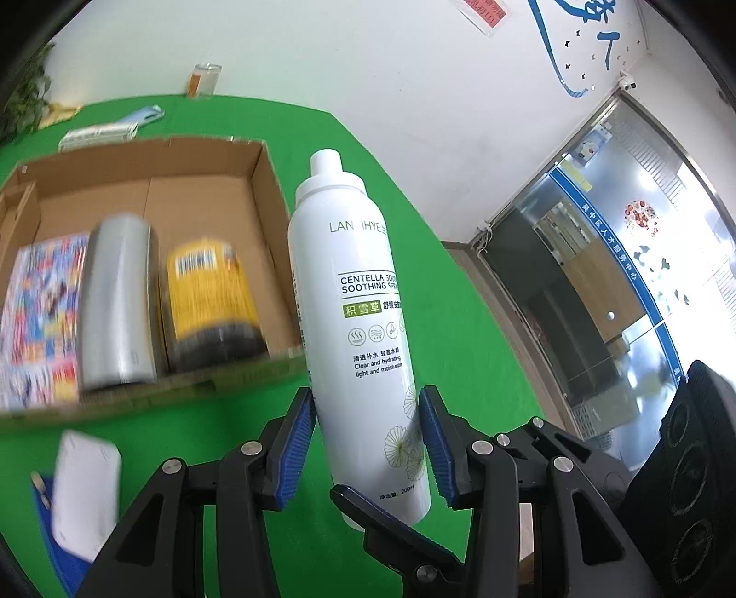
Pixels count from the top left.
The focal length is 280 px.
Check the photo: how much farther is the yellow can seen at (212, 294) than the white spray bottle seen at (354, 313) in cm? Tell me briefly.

Close to 9.0 centimetres.

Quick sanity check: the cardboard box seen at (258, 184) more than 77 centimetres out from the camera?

nope

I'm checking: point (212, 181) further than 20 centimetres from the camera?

yep

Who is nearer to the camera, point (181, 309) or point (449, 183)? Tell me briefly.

Pretty sure it's point (181, 309).

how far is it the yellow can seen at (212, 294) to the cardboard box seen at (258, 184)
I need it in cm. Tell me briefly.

That's roughly 25.8 centimetres.

